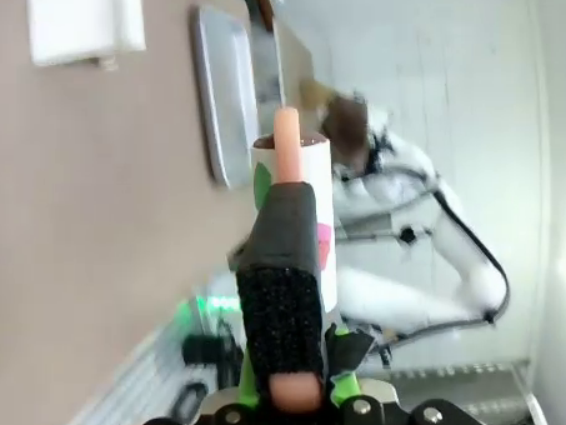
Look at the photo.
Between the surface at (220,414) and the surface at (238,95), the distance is 97.6 centimeters.
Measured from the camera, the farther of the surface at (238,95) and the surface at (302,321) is the surface at (238,95).
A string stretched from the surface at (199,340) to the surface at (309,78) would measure 214.9 centimeters.
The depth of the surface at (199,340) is 96.7 centimeters.
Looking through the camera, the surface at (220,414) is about 10.4 centimeters away.
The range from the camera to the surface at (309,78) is 276.0 centimeters.
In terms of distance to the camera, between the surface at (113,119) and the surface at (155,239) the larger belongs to the surface at (155,239).
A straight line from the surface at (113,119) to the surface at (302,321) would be 48.2 centimeters long.
